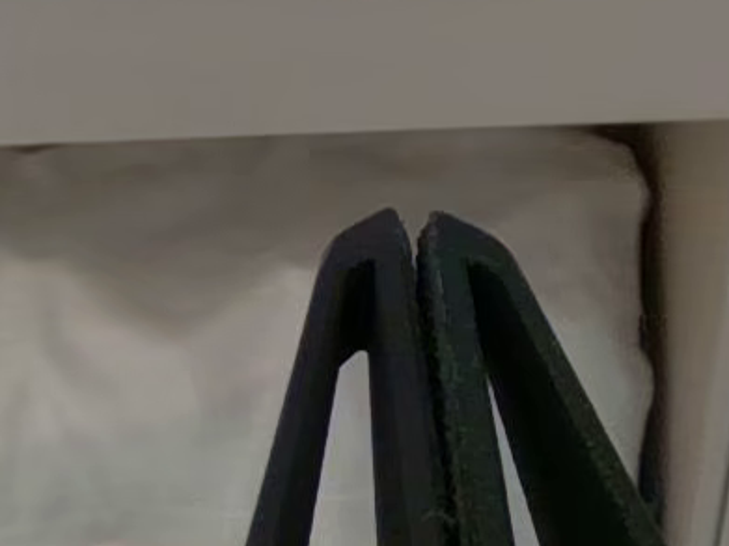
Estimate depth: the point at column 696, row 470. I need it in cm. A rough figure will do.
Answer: 71cm
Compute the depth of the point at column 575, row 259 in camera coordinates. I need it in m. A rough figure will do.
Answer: 0.80m
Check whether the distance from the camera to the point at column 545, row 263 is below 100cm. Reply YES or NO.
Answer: YES
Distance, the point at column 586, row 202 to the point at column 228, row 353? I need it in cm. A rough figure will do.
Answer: 25cm
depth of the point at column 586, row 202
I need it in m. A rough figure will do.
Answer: 0.81m
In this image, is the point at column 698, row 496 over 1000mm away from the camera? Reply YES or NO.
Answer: NO
